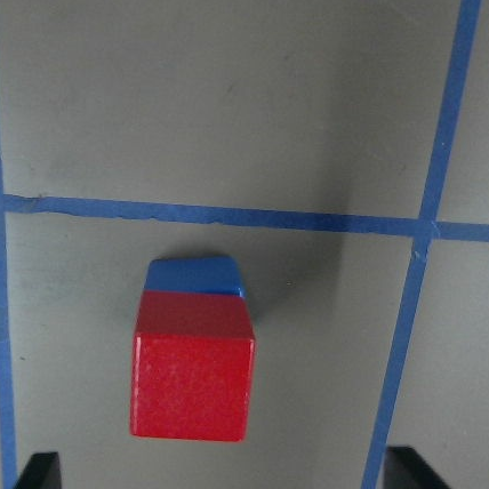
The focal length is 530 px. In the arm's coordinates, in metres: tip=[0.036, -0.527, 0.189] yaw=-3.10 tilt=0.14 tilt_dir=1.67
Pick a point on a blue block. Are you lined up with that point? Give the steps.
Blue block: pixel (208, 275)
Where the gripper would land: (205, 364)
Error right in the image ≈ 0.006 m
Error up in the image ≈ 0.018 m
Image right, in the arm's axes = (cos(yaw), sin(yaw)) = (cos(-3.10), sin(-3.10)) = (-0.999, -0.042)
Image up, in the arm's axes = (-sin(yaw), cos(yaw)) = (0.042, -0.999)
Move = error right × image right + error up × image up = 0.006 × (-0.999, -0.042) + 0.018 × (0.042, -0.999) = (-0.005, -0.018) m
New position = tip + move = (0.036, -0.527) + (-0.005, -0.018) = (0.031, -0.545) m
Distance to move = √((-0.005)² + (-0.018)²) = 0.019 m
Lined up (within 0.02 m)? 0.019 < 0.02, so yes
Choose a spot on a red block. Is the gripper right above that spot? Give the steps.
Red block: pixel (193, 338)
Where the gripper would land: (205, 364)
Error right in the image ≈ -0.004 m
Error up in the image ≈ 0.012 m
Image right, in the arm's axes = (cos(yaw), sin(yaw)) = (cos(-3.10), sin(-3.10)) = (-0.999, -0.042)
Image up, in the arm's axes = (-sin(yaw), cos(yaw)) = (0.042, -0.999)
Move = error right × image right + error up × image up = -0.004 × (-0.999, -0.042) + 0.012 × (0.042, -0.999) = (0.005, -0.012) m
New position = tip + move = (0.036, -0.527) + (0.005, -0.012) = (0.041, -0.539) m
Distance to move = √(0.005² + (-0.012)²) = 0.013 m
Lined up (within 0.02 m)? 0.013 < 0.02, so yes
